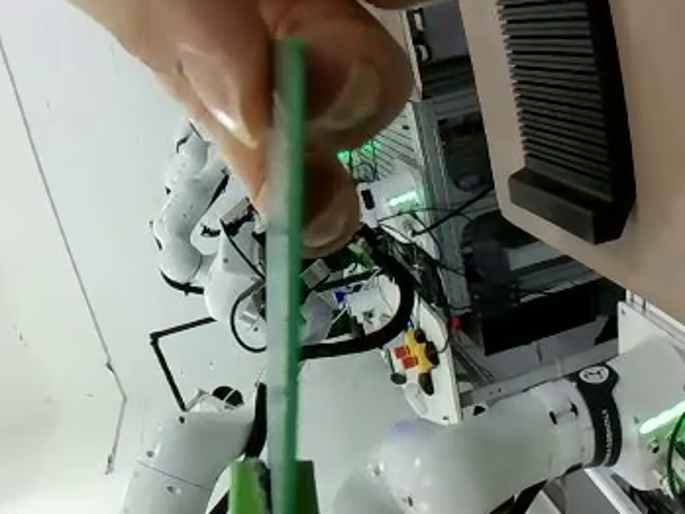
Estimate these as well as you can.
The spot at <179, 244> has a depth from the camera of 1.885 meters.
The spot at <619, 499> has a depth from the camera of 0.976 meters.
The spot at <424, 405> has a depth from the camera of 2.405 meters.
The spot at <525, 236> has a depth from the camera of 2.134 meters.
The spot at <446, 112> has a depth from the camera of 1.817 meters.
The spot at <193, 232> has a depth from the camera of 1.890 meters.
